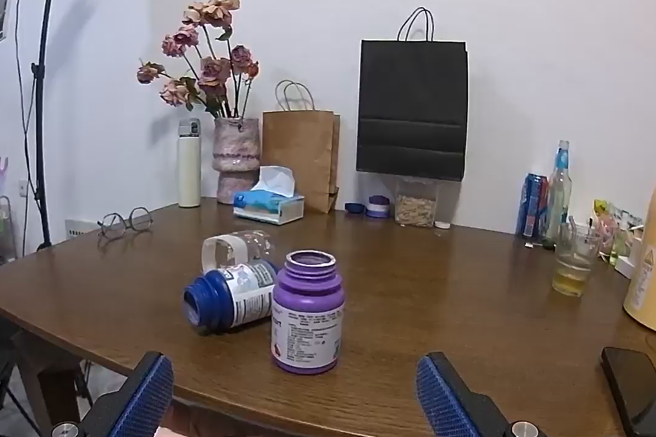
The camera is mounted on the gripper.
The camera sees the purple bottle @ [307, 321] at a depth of 30.7 centimeters.
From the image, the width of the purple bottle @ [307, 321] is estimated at 6.1 centimeters.
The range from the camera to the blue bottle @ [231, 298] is 36.7 centimeters.
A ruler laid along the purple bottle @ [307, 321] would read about 11.2 centimeters.
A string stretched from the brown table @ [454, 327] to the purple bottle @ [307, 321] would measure 21.0 centimeters.
